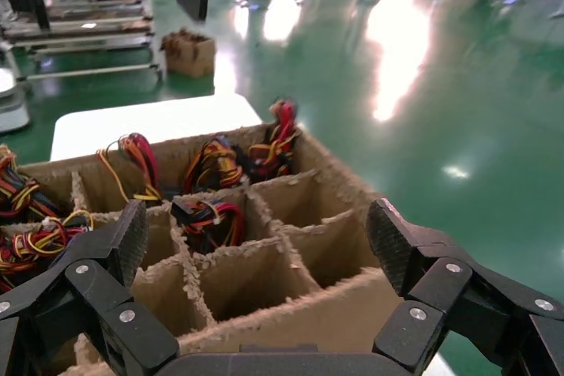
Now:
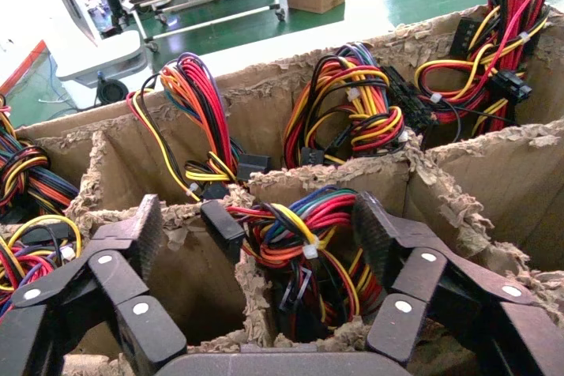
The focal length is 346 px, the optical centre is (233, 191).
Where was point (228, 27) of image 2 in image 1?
[107, 77]
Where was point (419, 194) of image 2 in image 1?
[249, 204]
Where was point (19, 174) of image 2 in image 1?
[27, 196]
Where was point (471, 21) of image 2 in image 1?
[271, 128]
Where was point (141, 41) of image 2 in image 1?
[13, 81]
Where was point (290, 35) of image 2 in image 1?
[173, 102]
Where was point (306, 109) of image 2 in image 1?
[197, 165]
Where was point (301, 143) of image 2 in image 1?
[194, 182]
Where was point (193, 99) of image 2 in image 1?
[140, 156]
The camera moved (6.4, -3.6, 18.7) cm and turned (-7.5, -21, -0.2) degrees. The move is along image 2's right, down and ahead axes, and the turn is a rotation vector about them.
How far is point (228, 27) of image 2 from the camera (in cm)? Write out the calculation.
Match in image 1: (107, 77)
Lens distortion: small
Without the rotation = (107, 77) rotated by (7.5, 21, 0.2) degrees = (237, 33)
Disparity in x = 237 - 228 = 9 px, too small to triangulate
Estimated depth ≈ 265.5 cm
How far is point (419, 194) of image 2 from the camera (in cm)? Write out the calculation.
Match in image 1: (249, 204)
Lens distortion: small
Without the rotation = (249, 204) rotated by (7.5, 21, 0.2) degrees = (385, 157)
Disparity in y = 157 - 194 = -37 px
Pixels from centre = 157 - 191 = -34 px
Depth = (focal length * move down - pixels from centre * move ahead) / disparity = (346 * (-3.6) - (-34) * 18.7) / (-37) = (-1245.6 - (-635.8)) / (-37) = -609.8 / (-37) = 16.5 cm
